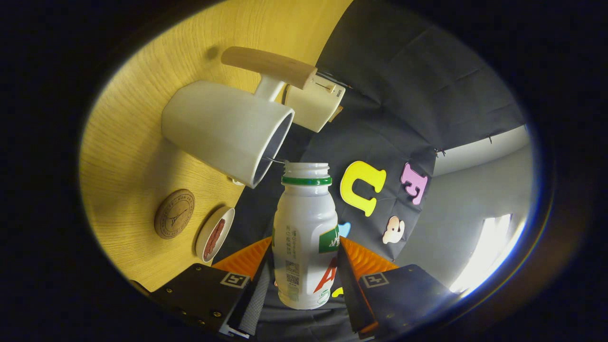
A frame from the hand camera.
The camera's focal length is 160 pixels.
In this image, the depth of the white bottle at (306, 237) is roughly 100 mm.
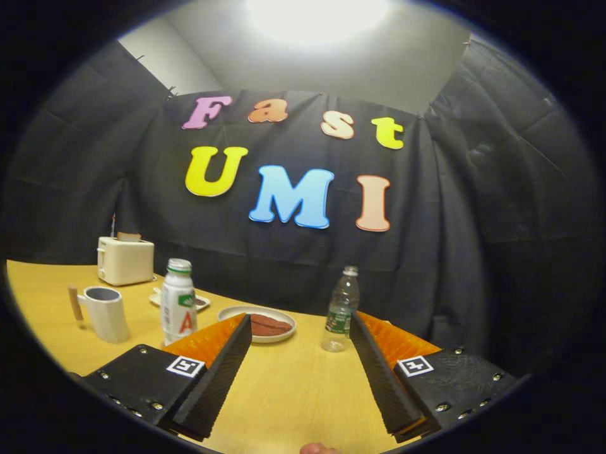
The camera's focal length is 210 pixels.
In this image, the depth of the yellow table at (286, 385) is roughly 234 mm.
